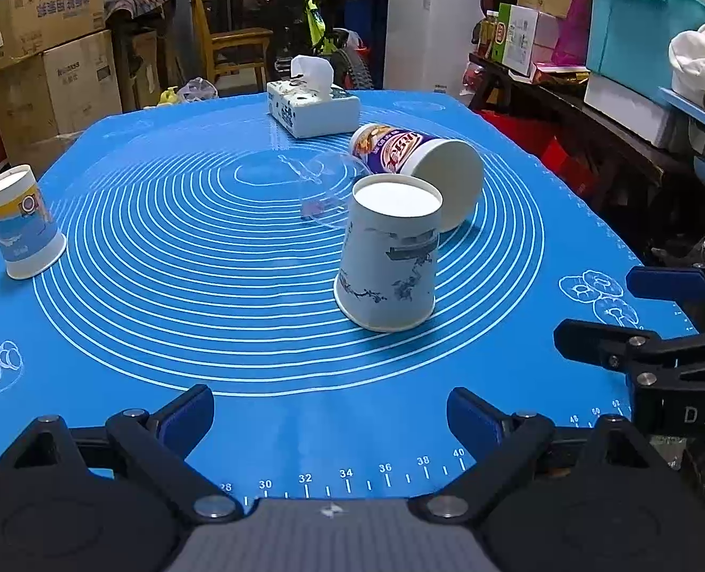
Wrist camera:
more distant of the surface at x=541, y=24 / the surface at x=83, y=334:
the surface at x=541, y=24
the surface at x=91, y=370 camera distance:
205mm
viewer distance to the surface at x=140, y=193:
368mm
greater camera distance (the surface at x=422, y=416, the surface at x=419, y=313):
the surface at x=419, y=313
